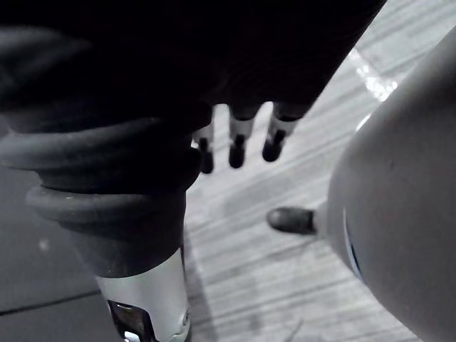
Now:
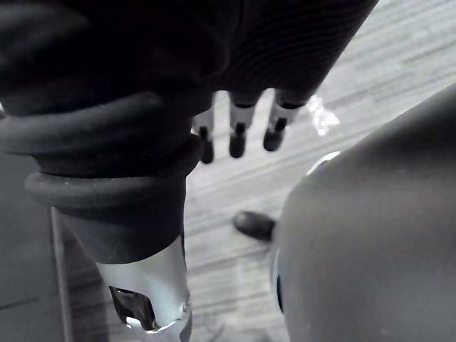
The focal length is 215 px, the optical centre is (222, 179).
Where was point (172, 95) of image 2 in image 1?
on the gripper
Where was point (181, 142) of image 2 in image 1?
on the gripper
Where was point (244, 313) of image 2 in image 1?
[324, 303]
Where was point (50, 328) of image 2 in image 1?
hidden
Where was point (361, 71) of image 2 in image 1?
[415, 36]
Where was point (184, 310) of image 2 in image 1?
on the gripper
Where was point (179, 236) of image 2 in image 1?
on the gripper
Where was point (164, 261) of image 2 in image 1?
on the gripper
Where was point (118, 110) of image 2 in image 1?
on the gripper
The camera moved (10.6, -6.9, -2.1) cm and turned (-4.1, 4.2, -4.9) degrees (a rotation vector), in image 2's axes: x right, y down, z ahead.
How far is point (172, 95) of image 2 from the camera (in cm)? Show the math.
Match in image 1: it moves with the camera, so can't triangulate
Estimated depth: about 5.6 cm
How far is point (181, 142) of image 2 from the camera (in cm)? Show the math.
Match in image 1: it moves with the camera, so can't triangulate
Estimated depth: about 6.8 cm
